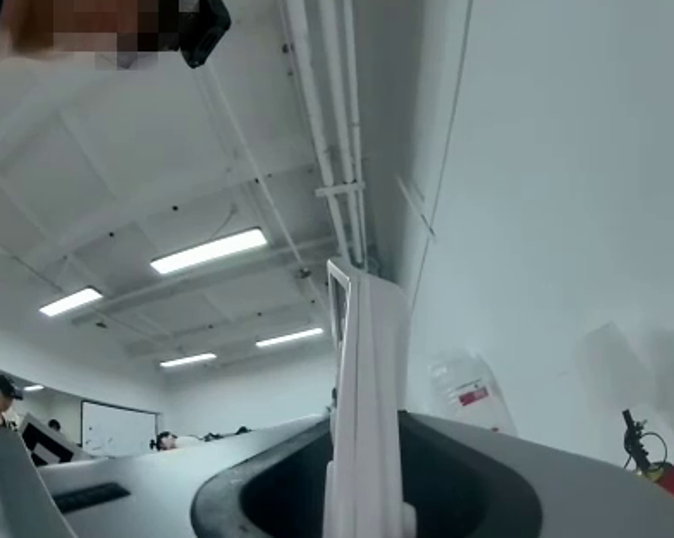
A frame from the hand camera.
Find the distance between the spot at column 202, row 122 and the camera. Roughly 2354 mm.
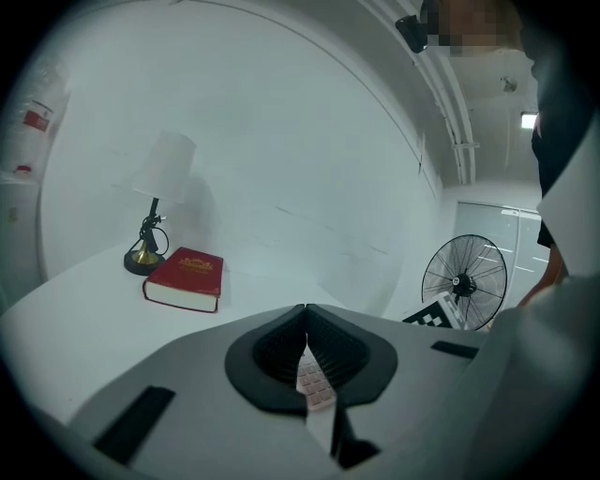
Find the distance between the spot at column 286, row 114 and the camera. Roughly 515 mm.
